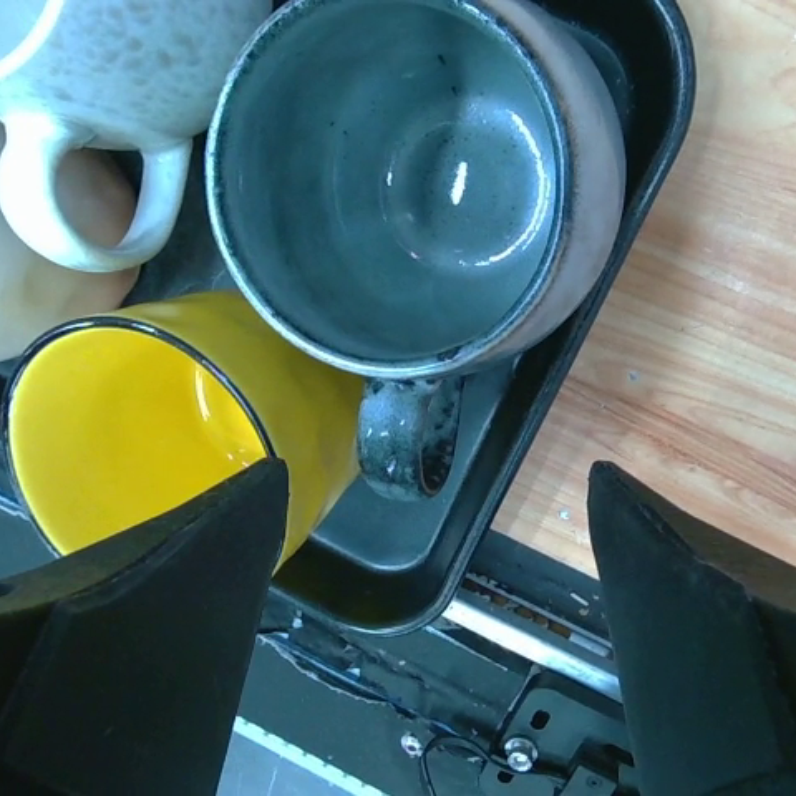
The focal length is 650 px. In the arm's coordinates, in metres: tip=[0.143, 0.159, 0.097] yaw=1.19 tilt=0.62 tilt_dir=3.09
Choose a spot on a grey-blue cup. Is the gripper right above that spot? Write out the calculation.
Grey-blue cup: at (418, 161)
Going straight down, the gripper lands at: (497, 384)
Error right in the picture ≈ -0.028 m
Error up in the picture ≈ 0.074 m
Picture right, in the arm's axes = (cos(yaw), sin(yaw)) = (cos(1.19), sin(1.19)) = (0.372, 0.928)
Picture up, in the arm's axes = (-sin(yaw), cos(yaw)) = (-0.928, 0.372)
Move = error right × picture right + error up × picture up = -0.028 × (0.372, 0.928) + 0.074 × (-0.928, 0.372) = (-0.079, 0.002) m
New position = tip + move = (0.143, 0.159) + (-0.079, 0.002) = (0.064, 0.161) m
Length of the move = √((-0.079)² + 0.002²) = 0.079 m
Lined up (within 0.02 m)? 0.079 ≥ 0.02, so no
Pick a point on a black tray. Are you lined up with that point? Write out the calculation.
Black tray: at (385, 564)
Going straight down, the gripper lands at: (497, 384)
Error right in the picture ≈ -0.046 m
Error up in the picture ≈ -0.080 m
Picture right, in the arm's axes = (cos(yaw), sin(yaw)) = (cos(1.19), sin(1.19)) = (0.372, 0.928)
Picture up, in the arm's axes = (-sin(yaw), cos(yaw)) = (-0.928, 0.372)
Move = error right × picture right + error up × picture up = -0.046 × (0.372, 0.928) + (-0.080) × (-0.928, 0.372) = (0.057, -0.072) m
New position = tip + move = (0.143, 0.159) + (0.057, -0.072) = (0.200, 0.087) m
Length of the move = √(0.057² + (-0.072)²) = 0.092 m
Lined up (within 0.02 m)? 0.092 ≥ 0.02, so no
